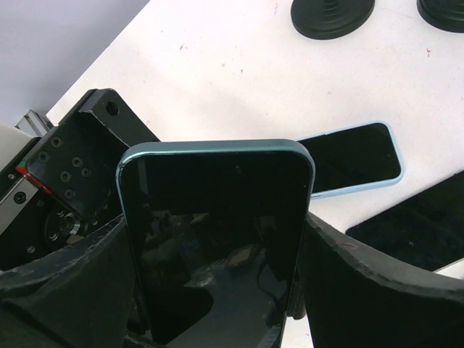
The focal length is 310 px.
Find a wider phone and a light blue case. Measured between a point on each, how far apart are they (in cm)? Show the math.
Wider phone: pixel (355, 151), depth ≈ 35.6 cm
Light blue case: pixel (359, 188), depth ≈ 34.3 cm
Gap across the image ≈ 4.1 cm
Depth gap = 35.6 - 34.3 = 1.3 cm
Distance = √(gap across the image² + depth gap²) = √(4.1² + 1.3²) = 4.3 cm
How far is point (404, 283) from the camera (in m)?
0.064
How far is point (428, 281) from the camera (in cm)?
6.5
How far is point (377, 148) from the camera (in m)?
0.348
